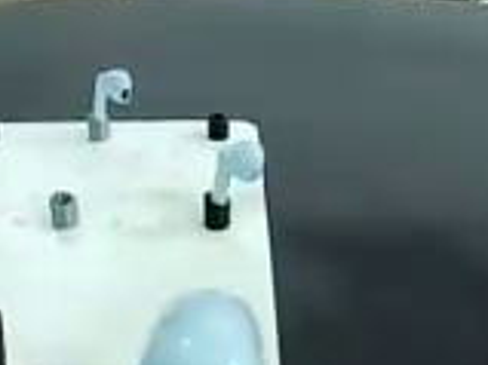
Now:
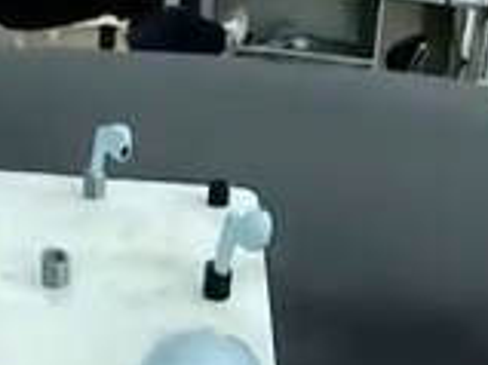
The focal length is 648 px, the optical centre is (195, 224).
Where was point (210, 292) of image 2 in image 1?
[210, 222]
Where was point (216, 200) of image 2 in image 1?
[216, 134]
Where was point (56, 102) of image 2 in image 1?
[57, 56]
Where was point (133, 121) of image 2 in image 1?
[132, 66]
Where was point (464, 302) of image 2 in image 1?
[460, 220]
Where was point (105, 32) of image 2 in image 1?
out of view
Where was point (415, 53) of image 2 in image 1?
out of view
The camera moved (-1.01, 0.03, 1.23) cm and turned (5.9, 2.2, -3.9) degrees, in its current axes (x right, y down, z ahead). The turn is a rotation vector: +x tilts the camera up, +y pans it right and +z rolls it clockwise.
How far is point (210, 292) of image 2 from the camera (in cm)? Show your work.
Same point in image 1: (210, 222)
Lens distortion: small
Without the rotation = (210, 222) rotated by (-5.9, -2.2, 3.9) degrees = (183, 289)
Shift in x = 183 - 210 = -27 px
Pixels from centre = 183 - 195 = -12 px
Depth = (focal length * move right - pixels from centre * move ahead) / shift = (648 * (-1.01) - (-12) * 1.23) / (-27) = (-654.48 - (-14.76)) / (-27) = -639.72 / (-27) = 23.7 cm
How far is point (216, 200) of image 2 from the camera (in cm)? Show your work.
Same point in image 1: (216, 134)
Lens distortion: small
Without the rotation = (216, 134) rotated by (-5.9, -2.2, 3.9) degrees = (195, 202)
Shift in x = 195 - 216 = -21 px
Pixels from centre = 195 - 195 = 0 px
Depth = (focal length * move right - pixels from centre * move ahead) / shift = (648 * (-1.01) - 0 * 1.23) / (-21) = (-654.48 - 0) / (-21) = -654.48 / (-21) = 31.2 cm
